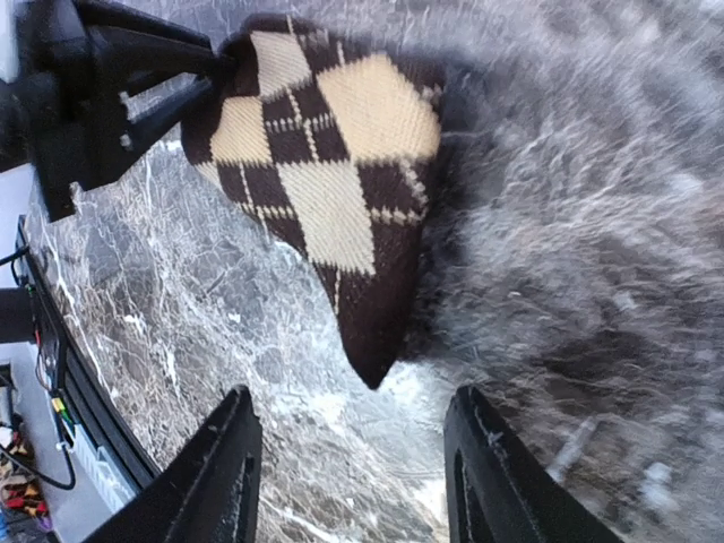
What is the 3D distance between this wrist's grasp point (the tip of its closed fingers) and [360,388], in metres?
0.058

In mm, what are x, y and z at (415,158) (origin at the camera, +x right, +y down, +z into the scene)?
(18, -31, 101)

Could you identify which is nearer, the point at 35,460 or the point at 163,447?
the point at 163,447

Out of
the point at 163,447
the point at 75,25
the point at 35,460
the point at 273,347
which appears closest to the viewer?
the point at 75,25

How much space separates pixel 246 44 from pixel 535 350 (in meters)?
0.172

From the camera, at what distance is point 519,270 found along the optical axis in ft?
0.359

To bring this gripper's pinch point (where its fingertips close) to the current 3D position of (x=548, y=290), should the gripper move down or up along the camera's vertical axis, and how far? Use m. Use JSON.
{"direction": "up", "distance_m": 0.025}

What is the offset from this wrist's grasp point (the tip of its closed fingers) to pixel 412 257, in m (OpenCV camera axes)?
(0.016, -0.034, 0.027)

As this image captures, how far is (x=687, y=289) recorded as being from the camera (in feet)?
0.270

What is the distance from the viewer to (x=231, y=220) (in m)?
0.173

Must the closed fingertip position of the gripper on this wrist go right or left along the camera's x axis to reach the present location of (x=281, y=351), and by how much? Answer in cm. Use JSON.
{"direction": "left", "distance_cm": 3.0}

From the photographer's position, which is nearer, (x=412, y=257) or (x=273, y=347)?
(x=412, y=257)

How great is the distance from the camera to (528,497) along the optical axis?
4.3 cm

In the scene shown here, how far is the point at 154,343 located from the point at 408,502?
0.548 ft

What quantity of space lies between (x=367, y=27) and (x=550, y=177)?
0.309 feet

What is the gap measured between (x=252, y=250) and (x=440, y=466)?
0.115 m

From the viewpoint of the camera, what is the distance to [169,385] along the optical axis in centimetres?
20.2

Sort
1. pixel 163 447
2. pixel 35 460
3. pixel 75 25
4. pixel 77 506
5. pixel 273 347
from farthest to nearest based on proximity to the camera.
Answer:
1. pixel 35 460
2. pixel 77 506
3. pixel 163 447
4. pixel 273 347
5. pixel 75 25

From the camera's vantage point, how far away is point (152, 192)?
8.33 inches

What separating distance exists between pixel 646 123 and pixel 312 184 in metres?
0.110

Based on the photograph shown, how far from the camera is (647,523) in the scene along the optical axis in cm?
8.2

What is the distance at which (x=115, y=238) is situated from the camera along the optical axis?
0.237 metres

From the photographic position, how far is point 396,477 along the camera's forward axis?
129 millimetres

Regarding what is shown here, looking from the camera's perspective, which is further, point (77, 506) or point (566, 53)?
point (77, 506)

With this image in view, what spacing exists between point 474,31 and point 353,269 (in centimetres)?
9.5

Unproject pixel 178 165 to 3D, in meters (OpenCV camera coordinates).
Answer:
(-0.097, -0.060, 0.197)

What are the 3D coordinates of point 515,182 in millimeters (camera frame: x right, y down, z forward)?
(50, -28, 110)
